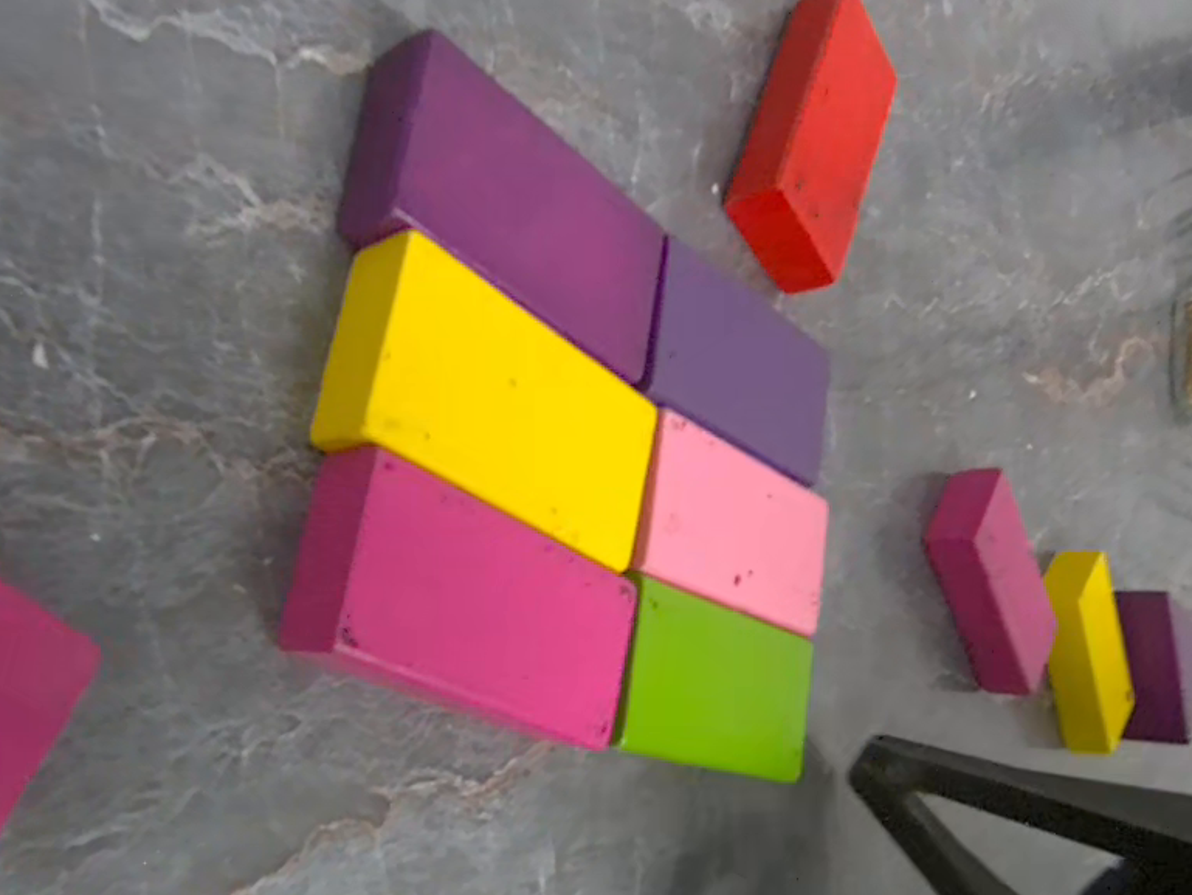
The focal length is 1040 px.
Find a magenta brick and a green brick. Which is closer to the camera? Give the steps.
Magenta brick: pixel (975, 539), depth ≈ 28.3 cm
Green brick: pixel (718, 667), depth ≈ 20.0 cm
Comparison: 20.0 < 28.3
Closer: green brick
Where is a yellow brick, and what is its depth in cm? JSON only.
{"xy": [448, 383], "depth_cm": 15.4}
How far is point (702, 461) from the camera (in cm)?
19.8
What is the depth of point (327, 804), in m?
0.157
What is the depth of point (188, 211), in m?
0.142
